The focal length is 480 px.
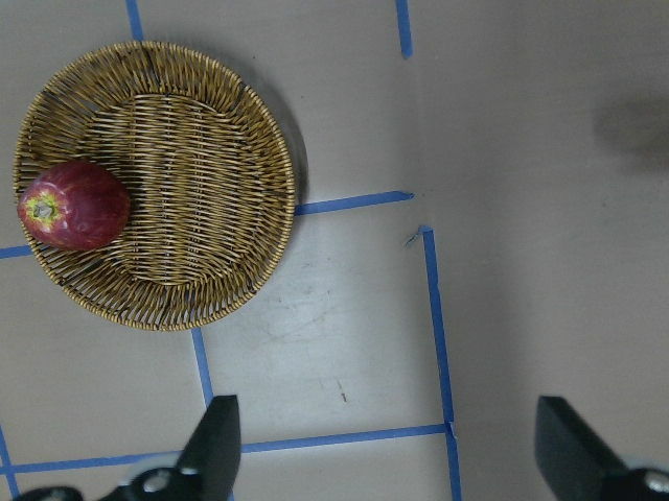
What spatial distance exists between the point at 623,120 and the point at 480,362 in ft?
0.841

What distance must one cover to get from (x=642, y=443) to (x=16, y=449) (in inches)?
25.45

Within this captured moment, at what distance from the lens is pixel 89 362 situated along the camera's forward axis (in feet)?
1.623

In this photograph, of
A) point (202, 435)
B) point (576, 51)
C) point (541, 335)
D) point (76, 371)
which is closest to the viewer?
point (202, 435)

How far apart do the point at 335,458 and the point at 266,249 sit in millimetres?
230

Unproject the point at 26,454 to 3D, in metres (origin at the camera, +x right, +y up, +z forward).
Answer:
(-0.333, -0.217, 0.516)

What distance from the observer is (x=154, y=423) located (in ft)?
1.648

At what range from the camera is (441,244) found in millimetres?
456

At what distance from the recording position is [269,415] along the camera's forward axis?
1.621 ft

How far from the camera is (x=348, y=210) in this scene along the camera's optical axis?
1.495ft

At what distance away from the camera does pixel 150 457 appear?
0.509 metres

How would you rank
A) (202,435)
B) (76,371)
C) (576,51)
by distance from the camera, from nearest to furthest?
(202,435), (576,51), (76,371)

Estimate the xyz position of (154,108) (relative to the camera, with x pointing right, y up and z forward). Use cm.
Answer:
(-16.8, 13.2, 44.4)

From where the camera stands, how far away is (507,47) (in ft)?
1.394

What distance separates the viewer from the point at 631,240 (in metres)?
0.446

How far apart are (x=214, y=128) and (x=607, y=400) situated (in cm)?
45.7

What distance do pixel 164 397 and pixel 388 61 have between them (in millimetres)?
395

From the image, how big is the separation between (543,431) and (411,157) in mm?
334

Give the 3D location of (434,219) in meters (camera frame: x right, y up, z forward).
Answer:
(0.090, 0.030, 0.453)

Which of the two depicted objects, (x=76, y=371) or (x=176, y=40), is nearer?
(x=176, y=40)

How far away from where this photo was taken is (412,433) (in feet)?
1.601

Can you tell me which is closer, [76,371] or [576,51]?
[576,51]

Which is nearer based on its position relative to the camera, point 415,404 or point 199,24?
point 199,24
